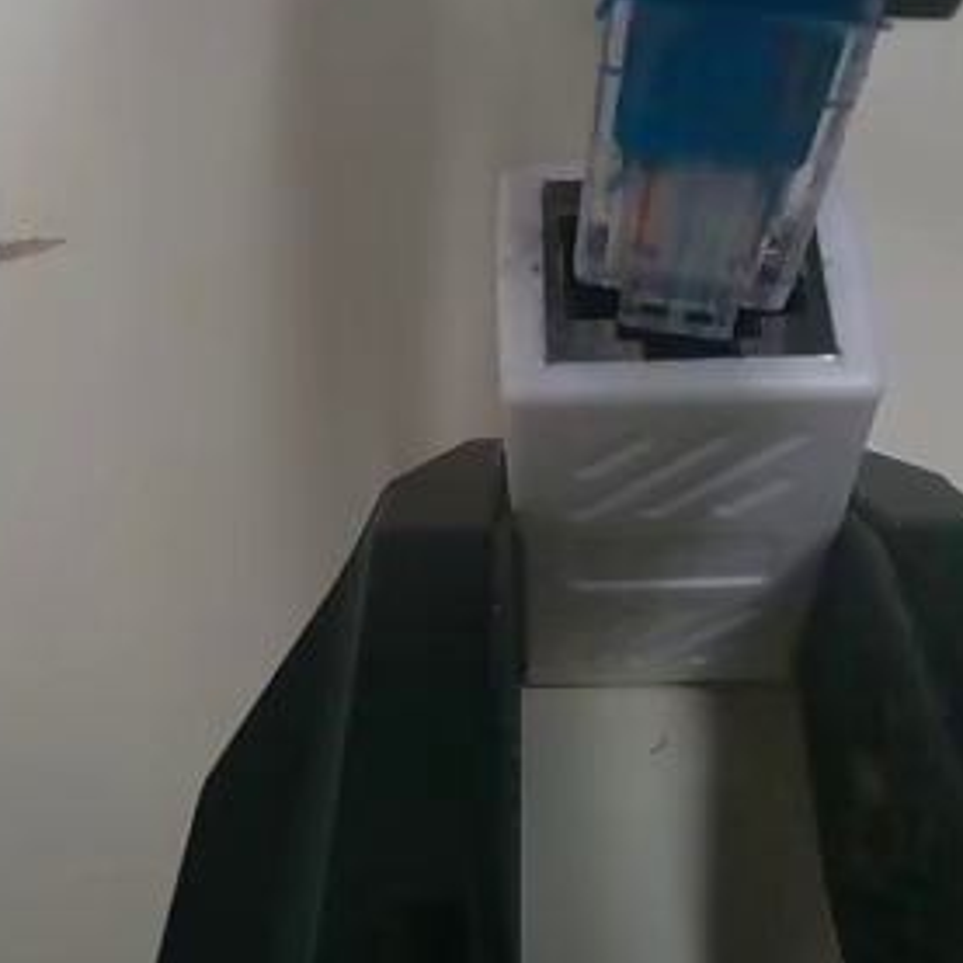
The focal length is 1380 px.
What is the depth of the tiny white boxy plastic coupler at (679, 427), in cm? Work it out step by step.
Actual size ≈ 2.0 cm
Edges: (505, 427), (870, 427)
Size in the image = 870 − 505 = 365 px
Depth = focal length × actual size ÷ size in the image = 1380 × 2.0 ÷ 365 = 7.6 cm
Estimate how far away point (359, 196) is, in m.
0.125
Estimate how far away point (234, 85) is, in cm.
13.4
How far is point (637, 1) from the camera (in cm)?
6.4
